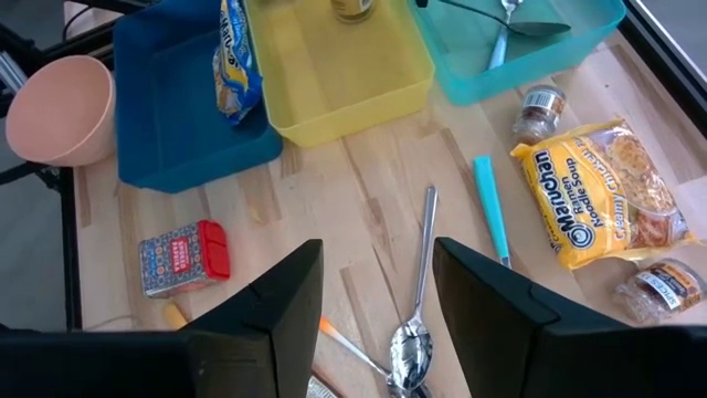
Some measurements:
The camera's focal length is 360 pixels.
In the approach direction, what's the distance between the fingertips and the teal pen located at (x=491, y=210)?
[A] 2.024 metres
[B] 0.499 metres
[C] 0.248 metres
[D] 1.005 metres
C
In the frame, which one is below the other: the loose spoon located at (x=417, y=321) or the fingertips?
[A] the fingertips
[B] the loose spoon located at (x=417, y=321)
B
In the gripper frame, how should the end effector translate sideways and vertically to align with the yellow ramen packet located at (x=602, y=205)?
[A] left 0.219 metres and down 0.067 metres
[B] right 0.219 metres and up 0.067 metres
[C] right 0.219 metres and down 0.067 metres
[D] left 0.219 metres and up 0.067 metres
C
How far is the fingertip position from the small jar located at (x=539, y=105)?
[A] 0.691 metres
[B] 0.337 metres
B
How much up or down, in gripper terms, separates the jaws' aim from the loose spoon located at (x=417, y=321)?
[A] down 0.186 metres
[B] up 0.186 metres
A
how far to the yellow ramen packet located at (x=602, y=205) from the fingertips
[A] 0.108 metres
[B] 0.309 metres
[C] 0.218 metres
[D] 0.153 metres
B
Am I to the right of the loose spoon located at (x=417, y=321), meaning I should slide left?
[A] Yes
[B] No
B
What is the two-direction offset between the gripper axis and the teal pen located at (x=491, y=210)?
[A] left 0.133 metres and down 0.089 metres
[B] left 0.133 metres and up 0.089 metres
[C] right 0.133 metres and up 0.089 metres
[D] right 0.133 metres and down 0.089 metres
D
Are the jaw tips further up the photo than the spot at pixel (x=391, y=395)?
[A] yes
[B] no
A
